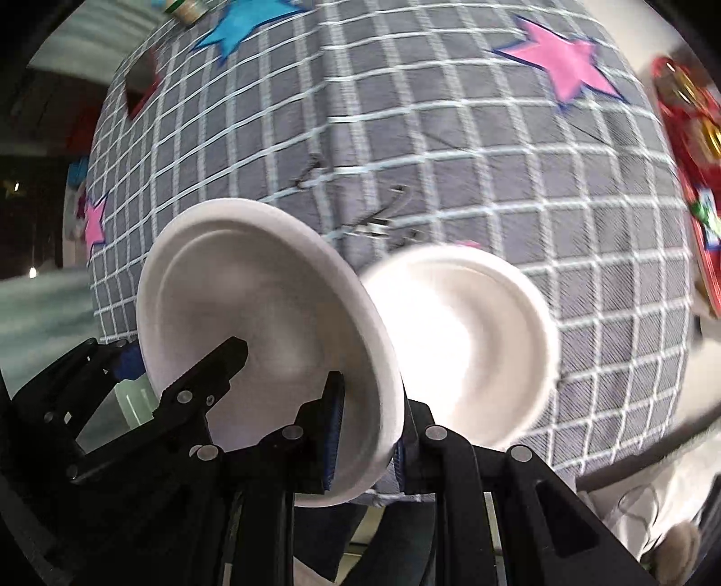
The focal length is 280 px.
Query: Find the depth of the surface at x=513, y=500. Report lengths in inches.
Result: 2.0 inches
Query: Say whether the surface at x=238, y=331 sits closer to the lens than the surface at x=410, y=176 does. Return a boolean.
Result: true
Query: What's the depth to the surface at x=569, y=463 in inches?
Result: 7.2 inches
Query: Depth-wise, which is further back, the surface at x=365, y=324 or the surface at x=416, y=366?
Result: the surface at x=416, y=366
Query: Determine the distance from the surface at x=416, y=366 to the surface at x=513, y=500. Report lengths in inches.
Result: 5.9 inches
